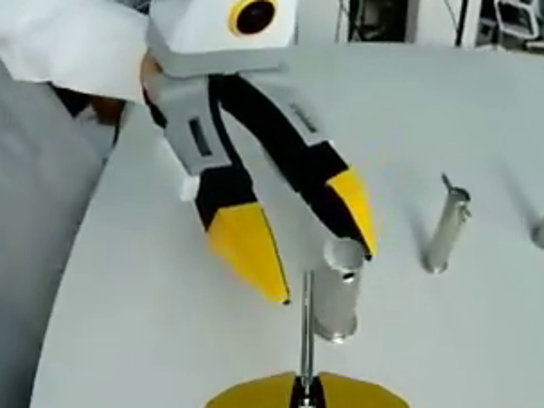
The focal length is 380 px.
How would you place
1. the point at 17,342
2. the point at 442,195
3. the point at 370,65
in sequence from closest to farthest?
the point at 17,342
the point at 442,195
the point at 370,65

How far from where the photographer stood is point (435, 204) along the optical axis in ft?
0.908

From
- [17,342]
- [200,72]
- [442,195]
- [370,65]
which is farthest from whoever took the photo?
[370,65]

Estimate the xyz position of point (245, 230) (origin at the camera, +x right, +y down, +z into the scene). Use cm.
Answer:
(-1.2, 1.2, 16.7)

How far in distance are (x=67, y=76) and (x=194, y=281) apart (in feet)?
0.568

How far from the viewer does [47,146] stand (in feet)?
0.958

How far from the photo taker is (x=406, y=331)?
0.200 m

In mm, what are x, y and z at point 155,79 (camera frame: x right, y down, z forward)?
(-63, -67, 192)

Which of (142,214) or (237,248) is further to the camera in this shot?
(142,214)

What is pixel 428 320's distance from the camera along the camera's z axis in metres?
0.204

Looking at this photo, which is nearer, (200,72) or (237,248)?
(237,248)

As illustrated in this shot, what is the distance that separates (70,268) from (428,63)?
0.508 m

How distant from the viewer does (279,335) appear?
206 mm

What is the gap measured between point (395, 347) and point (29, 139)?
0.319 meters

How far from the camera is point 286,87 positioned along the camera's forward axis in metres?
0.223

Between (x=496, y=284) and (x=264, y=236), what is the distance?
0.534 ft

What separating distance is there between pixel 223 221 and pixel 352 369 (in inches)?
4.13

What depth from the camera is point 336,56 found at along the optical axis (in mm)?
505

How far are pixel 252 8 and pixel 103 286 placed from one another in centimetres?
19.5

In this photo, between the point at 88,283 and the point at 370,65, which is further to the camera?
the point at 370,65

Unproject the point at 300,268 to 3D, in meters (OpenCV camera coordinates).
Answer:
(0.018, 0.041, 0.241)

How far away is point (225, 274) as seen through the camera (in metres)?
0.241

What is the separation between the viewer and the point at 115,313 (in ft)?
0.722
